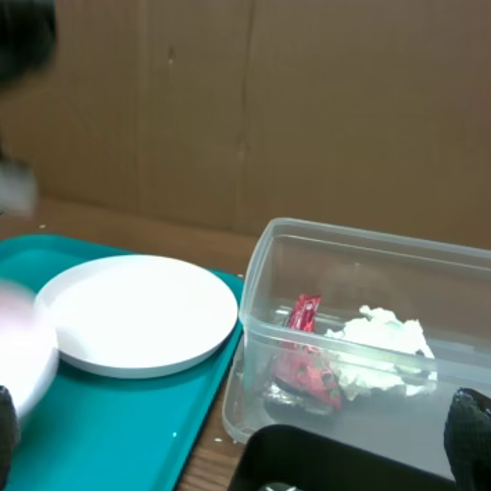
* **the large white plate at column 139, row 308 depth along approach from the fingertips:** 30.2 cm
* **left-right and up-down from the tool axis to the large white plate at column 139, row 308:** left by 9.0 cm; down by 16.6 cm
